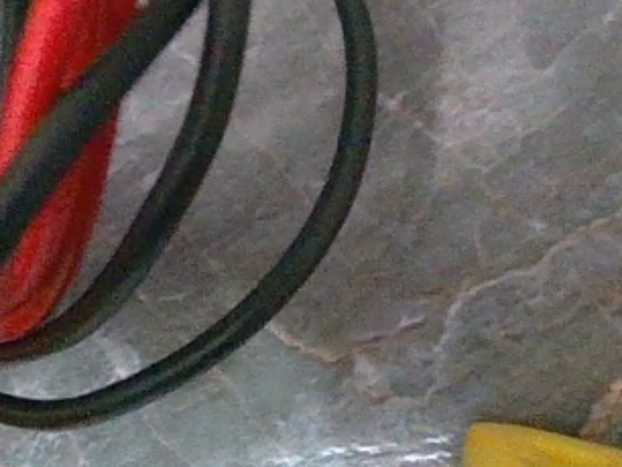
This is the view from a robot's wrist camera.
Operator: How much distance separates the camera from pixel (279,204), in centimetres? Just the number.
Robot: 9.9
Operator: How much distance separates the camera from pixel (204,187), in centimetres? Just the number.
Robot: 10.2
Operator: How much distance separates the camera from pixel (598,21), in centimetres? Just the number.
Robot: 8.2
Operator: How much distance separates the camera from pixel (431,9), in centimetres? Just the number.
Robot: 8.7
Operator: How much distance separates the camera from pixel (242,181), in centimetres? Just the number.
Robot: 10.0
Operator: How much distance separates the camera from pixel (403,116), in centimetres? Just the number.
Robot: 9.1
